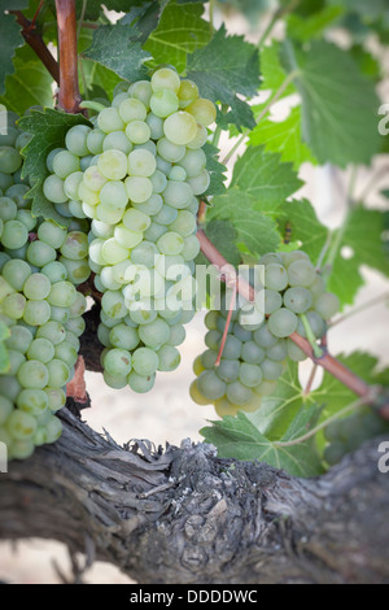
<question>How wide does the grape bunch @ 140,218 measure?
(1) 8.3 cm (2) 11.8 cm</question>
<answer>(1)</answer>
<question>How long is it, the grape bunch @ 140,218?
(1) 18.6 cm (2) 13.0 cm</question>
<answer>(1)</answer>
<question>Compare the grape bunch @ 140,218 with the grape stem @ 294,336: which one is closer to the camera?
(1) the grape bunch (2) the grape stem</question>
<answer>(1)</answer>
